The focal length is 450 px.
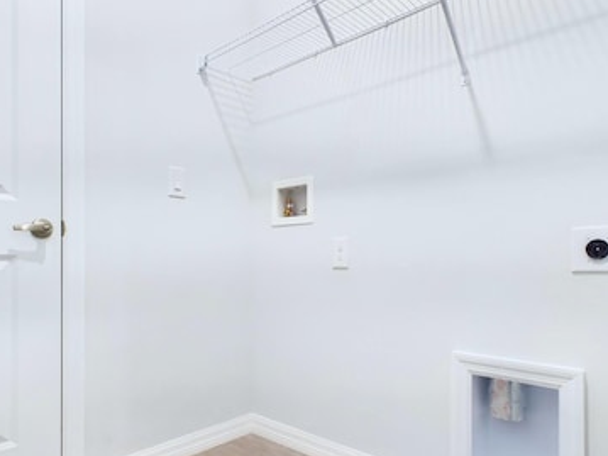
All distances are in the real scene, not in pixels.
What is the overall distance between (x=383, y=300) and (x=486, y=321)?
37cm

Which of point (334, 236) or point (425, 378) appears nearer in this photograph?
point (425, 378)

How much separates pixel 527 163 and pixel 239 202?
1223 mm

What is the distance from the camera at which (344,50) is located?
70.7 inches

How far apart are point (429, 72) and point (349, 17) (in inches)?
18.3

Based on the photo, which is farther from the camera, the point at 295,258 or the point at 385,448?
the point at 295,258

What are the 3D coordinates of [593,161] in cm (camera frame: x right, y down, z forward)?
(77, -17, 121)

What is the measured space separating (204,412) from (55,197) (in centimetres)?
104

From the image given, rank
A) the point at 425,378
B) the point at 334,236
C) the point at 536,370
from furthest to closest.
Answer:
the point at 334,236 → the point at 425,378 → the point at 536,370

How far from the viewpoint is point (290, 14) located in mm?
1695

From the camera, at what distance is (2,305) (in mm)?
1380

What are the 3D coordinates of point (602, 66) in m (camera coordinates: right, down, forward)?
(0.78, -0.42, 1.21)

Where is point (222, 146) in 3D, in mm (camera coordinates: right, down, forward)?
(-364, -360, 2037)

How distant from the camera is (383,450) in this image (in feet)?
5.29

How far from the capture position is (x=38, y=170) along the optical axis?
1476 mm

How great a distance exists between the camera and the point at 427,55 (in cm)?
156

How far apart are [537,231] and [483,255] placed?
0.17 meters

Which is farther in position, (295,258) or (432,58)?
(295,258)

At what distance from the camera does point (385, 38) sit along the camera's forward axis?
168cm

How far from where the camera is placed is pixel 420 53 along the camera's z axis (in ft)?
5.17

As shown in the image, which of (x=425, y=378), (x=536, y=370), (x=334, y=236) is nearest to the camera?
(x=536, y=370)

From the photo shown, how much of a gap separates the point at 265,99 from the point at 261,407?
4.62ft

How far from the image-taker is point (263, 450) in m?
1.87
